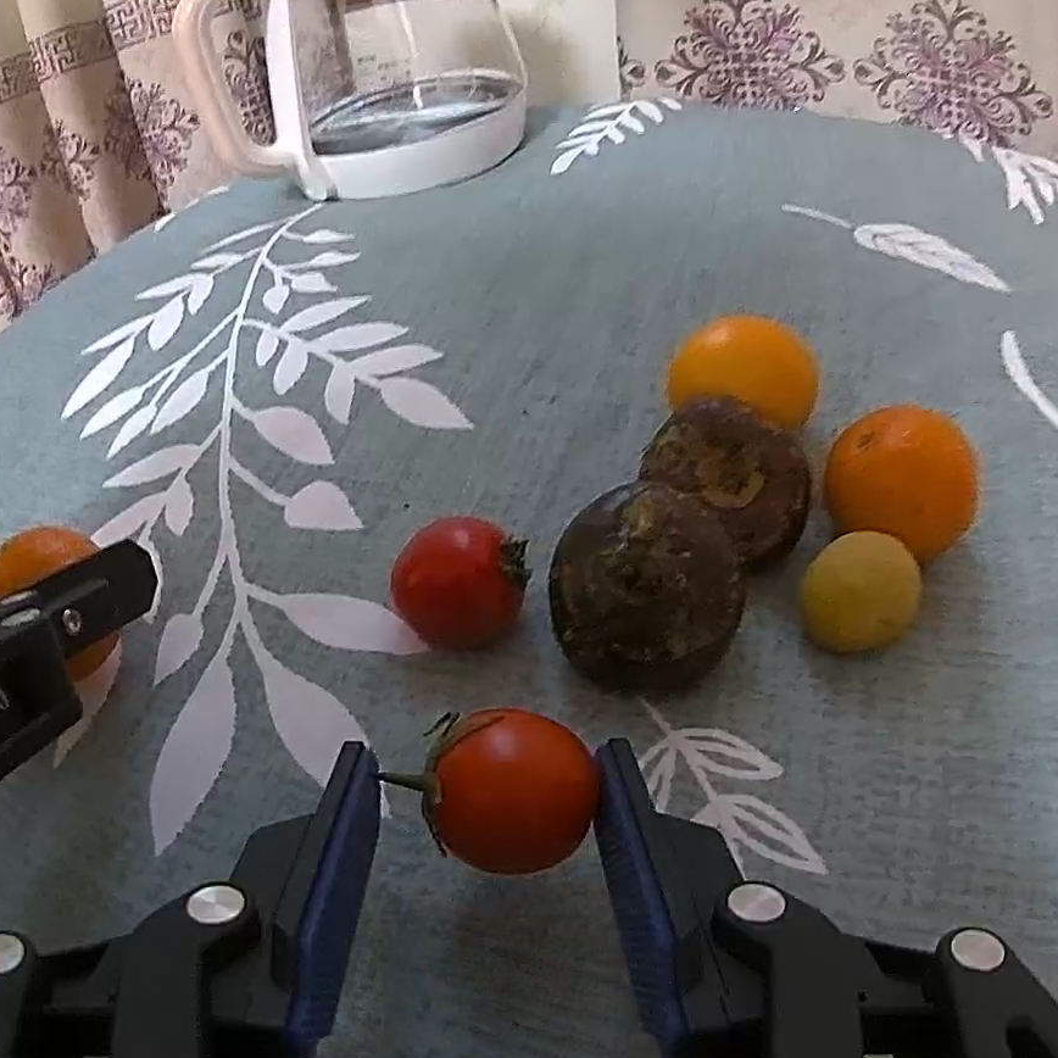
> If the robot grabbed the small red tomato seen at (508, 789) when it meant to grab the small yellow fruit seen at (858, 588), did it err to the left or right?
Left.
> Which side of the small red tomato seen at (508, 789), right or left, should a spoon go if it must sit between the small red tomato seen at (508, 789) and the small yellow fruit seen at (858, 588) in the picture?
Right.
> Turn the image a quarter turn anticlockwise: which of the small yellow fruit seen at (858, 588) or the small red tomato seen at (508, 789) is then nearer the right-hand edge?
The small red tomato.
